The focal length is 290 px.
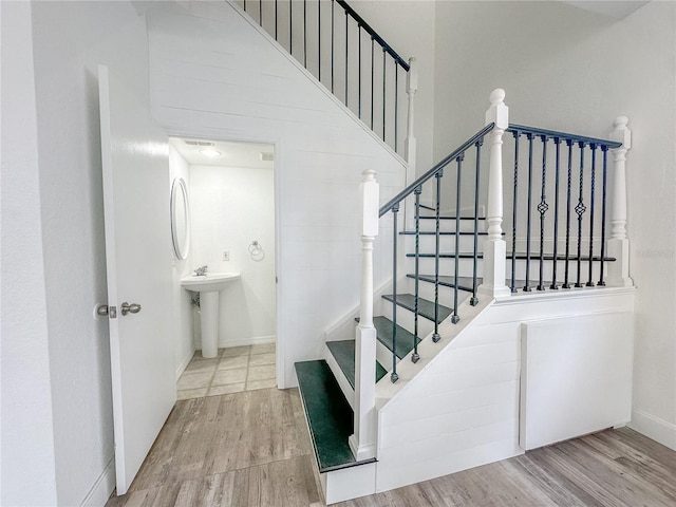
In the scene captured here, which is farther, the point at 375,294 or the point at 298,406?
the point at 375,294

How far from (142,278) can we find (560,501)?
2.41 meters

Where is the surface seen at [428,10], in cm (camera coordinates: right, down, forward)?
(111, -299, 357)

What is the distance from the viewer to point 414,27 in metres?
3.54

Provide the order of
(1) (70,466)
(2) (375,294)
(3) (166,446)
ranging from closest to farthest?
(1) (70,466), (3) (166,446), (2) (375,294)

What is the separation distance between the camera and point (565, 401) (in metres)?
1.71

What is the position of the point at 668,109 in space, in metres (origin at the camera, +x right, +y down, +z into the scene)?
(1.92, -0.84, 1.69)

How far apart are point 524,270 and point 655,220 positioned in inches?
30.0

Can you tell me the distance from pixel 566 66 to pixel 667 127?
884mm

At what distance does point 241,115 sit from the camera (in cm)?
222

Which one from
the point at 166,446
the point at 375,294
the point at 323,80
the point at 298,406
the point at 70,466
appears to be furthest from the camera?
the point at 323,80

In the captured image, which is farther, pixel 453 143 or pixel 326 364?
pixel 453 143

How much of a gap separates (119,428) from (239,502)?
667 mm

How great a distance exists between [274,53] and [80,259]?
1983 millimetres

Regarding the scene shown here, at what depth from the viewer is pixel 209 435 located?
6.07 feet

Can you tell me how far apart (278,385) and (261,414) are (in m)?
0.35

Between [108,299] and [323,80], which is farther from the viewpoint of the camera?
[323,80]

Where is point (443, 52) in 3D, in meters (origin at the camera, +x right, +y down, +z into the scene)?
(1.26, -2.42, 3.49)

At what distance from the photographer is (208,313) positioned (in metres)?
3.05

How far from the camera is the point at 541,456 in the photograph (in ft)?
5.48

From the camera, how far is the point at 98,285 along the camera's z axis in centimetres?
143

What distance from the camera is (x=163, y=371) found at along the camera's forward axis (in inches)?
76.7

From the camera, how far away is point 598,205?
6.70 ft
